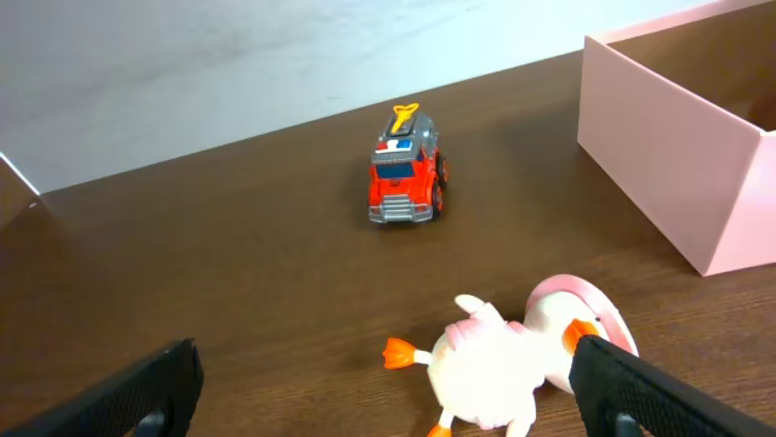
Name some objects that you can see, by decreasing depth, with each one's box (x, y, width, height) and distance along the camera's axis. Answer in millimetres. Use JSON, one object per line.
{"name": "red toy truck", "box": [369, 103, 80, 120], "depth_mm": 324}
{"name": "pink box", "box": [578, 0, 198, 276], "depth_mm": 234}
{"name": "white plush toy", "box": [383, 274, 255, 163], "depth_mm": 190}

